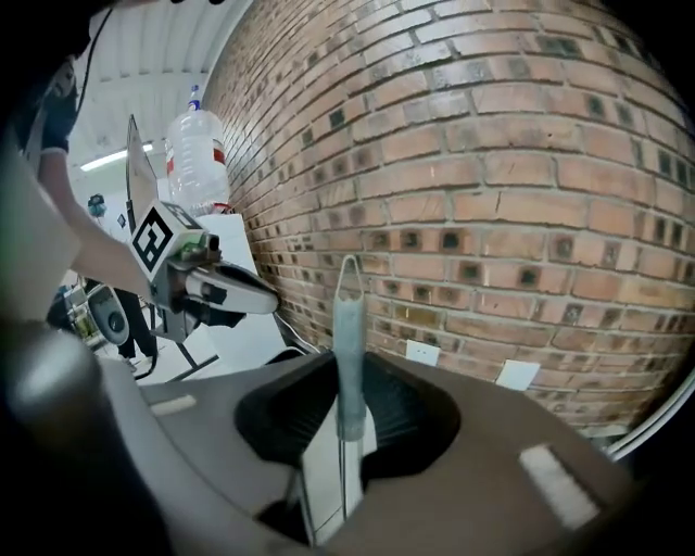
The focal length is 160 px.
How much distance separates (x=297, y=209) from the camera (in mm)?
491

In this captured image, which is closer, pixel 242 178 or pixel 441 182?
pixel 441 182

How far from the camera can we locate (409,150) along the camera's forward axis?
0.809 feet

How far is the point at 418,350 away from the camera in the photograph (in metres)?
0.398

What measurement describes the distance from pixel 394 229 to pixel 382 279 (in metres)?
0.126

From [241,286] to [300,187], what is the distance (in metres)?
0.399

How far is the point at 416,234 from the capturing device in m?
0.305

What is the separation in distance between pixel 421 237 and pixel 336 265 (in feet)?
0.844

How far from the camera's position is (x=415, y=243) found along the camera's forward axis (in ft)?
1.030

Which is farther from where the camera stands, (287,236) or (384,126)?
(287,236)

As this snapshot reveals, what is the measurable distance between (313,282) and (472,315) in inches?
19.35

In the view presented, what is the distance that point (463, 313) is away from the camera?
300 millimetres

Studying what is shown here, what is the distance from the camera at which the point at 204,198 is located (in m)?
0.453

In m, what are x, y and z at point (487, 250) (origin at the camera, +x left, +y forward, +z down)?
(-0.238, 0.235, -0.044)

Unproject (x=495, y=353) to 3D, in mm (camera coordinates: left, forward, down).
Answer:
(-324, 273, 173)

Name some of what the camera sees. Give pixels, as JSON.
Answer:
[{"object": "brick wall", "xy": [510, 184]}]

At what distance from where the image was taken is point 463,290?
11.25 inches

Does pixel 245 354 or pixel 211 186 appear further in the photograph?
pixel 245 354
